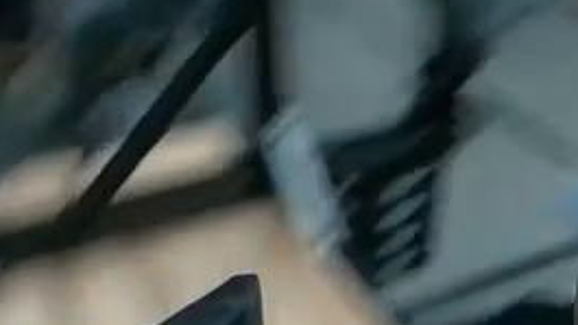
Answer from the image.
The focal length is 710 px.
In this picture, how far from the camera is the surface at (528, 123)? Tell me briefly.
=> The surface at (528, 123) sits about 2.73 meters away.
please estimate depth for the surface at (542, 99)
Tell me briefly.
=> Looks like 2.90 meters.
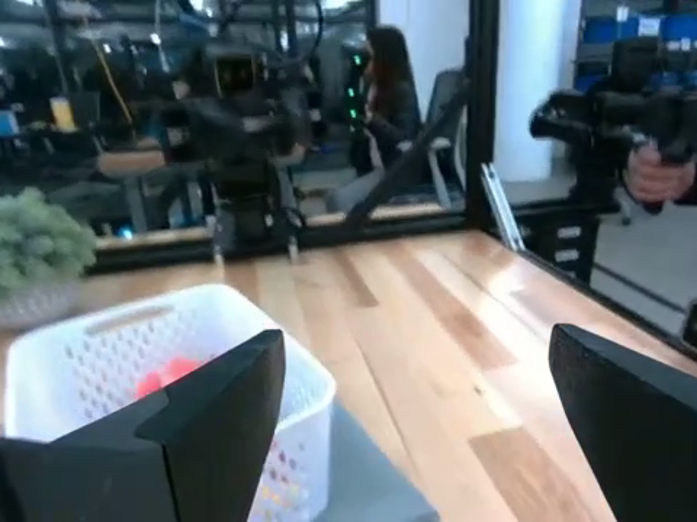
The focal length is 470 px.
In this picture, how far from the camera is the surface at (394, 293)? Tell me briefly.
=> The surface at (394, 293) sits about 0.56 meters away.
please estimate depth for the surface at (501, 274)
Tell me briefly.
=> Looks like 0.60 meters.
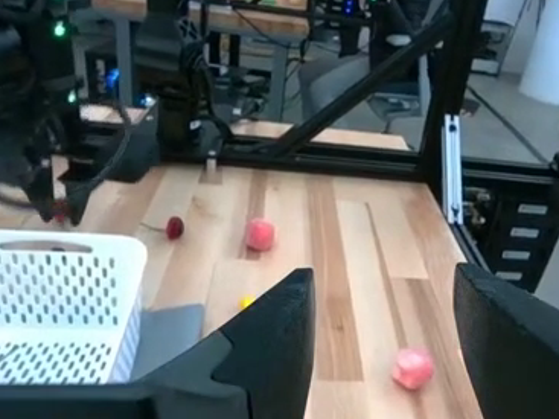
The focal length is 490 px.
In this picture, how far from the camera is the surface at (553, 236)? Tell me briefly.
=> The surface at (553, 236) sits about 0.73 meters away.
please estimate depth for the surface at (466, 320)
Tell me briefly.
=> Looks like 0.09 meters.
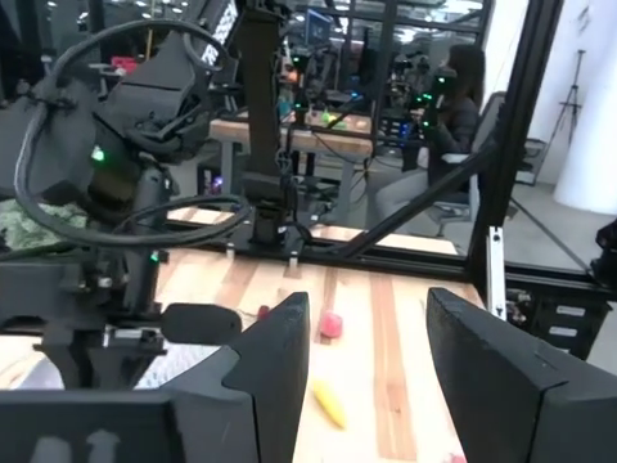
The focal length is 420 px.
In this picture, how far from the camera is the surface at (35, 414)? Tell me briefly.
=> The surface at (35, 414) sits about 0.04 meters away.
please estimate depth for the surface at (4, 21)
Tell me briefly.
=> Looks like 4.78 meters.
